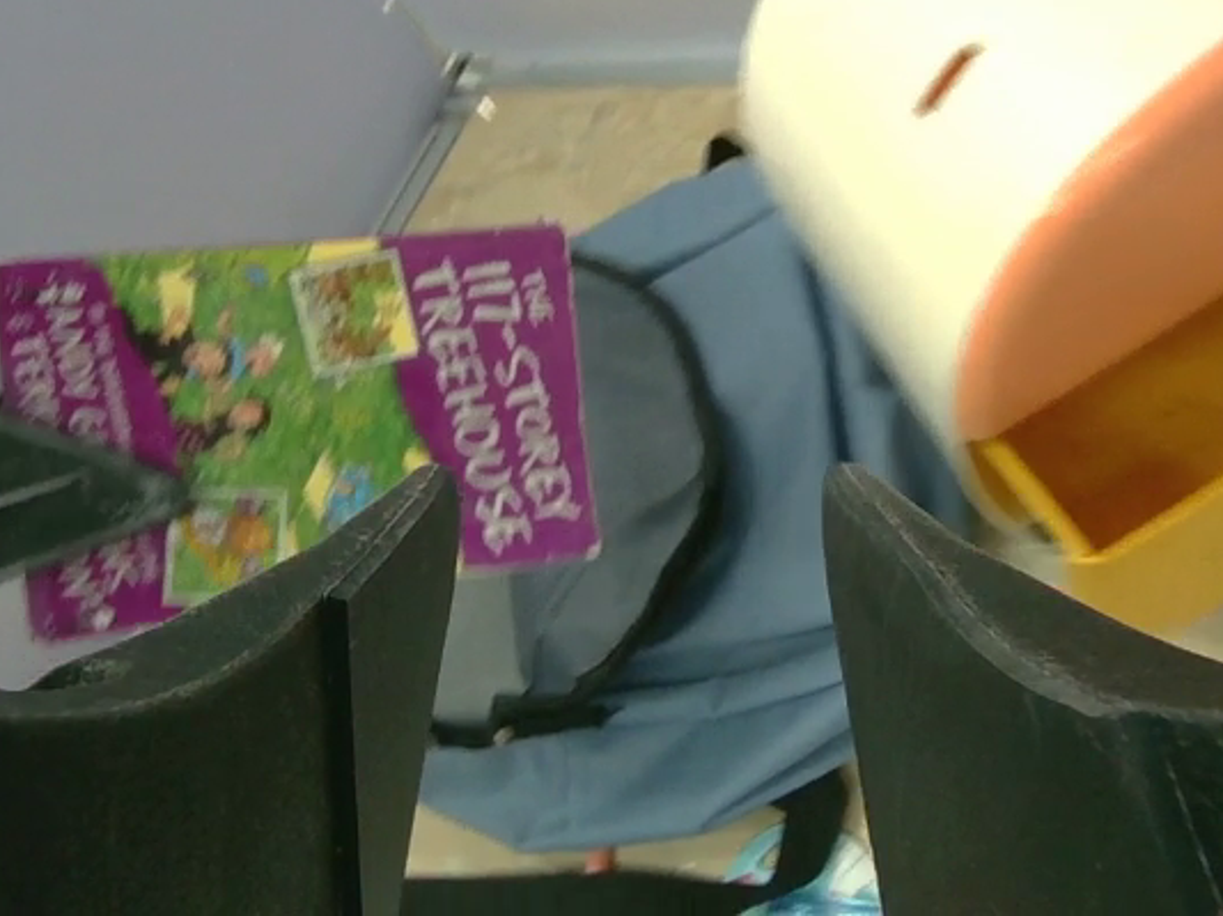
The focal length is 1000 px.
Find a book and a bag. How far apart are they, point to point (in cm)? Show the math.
Book: at (290, 370), depth ≈ 34.1 cm
Bag: at (641, 708), depth ≈ 45.8 cm
Offset in the image plane ≈ 19.5 cm
Depth offset = 45.8 − 34.1 = 11.7 cm
Straight-line distance = √(offset in the image plane² + depth offset²) = √(19.5² + 11.7²) = 22.7 cm
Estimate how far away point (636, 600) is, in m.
0.445
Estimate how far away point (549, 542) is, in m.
0.340
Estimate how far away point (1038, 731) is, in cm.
6.7
